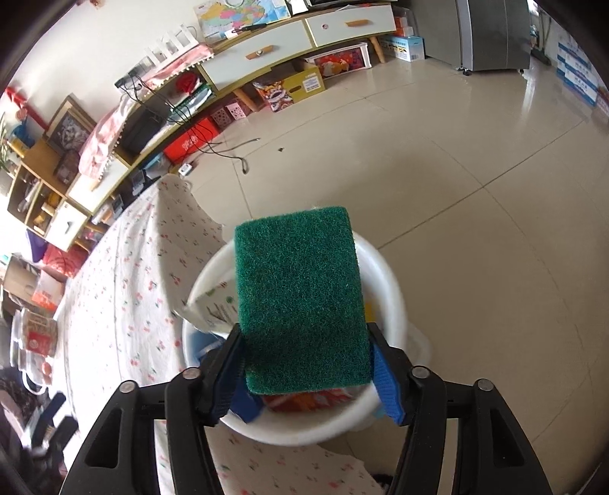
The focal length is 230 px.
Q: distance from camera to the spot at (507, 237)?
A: around 395 millimetres
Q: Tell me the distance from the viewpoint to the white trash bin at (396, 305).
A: around 151 millimetres
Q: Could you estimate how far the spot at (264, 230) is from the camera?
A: around 110 millimetres
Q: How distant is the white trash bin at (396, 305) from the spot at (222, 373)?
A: around 121 millimetres
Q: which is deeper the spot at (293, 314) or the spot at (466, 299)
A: the spot at (466, 299)
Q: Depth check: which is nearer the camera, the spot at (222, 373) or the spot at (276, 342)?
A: the spot at (222, 373)
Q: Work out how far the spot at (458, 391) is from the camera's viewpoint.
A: around 62 millimetres
